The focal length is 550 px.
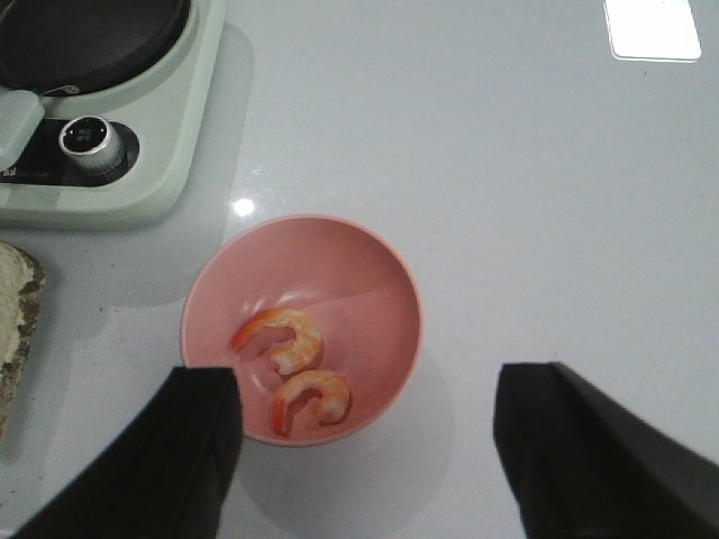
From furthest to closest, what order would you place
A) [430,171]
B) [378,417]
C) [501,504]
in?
[430,171], [501,504], [378,417]

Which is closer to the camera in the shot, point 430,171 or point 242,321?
point 242,321

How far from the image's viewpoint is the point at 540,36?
1.553 feet

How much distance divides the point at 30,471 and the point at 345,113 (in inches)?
12.76

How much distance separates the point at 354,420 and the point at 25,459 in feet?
0.664

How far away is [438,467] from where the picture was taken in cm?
32.7

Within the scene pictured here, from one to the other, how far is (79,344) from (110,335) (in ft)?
0.067

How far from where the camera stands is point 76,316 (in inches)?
14.74

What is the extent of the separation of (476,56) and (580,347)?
25.4 cm

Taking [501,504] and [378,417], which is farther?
[501,504]

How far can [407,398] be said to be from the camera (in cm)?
34.6

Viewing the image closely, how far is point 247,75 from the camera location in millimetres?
463

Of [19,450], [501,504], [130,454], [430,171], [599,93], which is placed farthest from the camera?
[599,93]

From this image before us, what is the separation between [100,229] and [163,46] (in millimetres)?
137

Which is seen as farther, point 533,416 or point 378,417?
point 378,417

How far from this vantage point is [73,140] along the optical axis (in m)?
0.339

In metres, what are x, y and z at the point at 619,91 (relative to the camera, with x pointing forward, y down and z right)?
(0.445, -0.131, 0.210)

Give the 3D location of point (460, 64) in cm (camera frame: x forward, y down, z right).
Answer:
(46.2, -15.9, 8.6)

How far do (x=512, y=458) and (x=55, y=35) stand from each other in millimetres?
433

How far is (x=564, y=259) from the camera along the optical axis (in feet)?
1.254

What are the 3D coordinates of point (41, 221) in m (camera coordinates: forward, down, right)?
(0.358, -0.022, -0.202)

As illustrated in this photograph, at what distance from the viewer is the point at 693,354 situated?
1.150ft

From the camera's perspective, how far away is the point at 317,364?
34.8 cm
